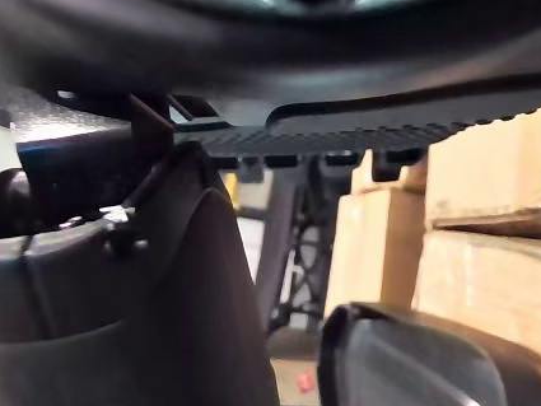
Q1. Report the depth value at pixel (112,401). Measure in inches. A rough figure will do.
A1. It's roughly 2 inches from the lens.

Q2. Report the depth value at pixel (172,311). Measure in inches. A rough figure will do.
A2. It's roughly 2 inches from the lens.

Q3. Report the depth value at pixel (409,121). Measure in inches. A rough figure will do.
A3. It's roughly 3 inches from the lens.

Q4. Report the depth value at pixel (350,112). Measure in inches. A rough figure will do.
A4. It's roughly 3 inches from the lens.

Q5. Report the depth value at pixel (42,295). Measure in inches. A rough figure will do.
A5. It's roughly 2 inches from the lens.

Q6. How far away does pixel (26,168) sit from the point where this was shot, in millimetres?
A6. It's 60 millimetres away.

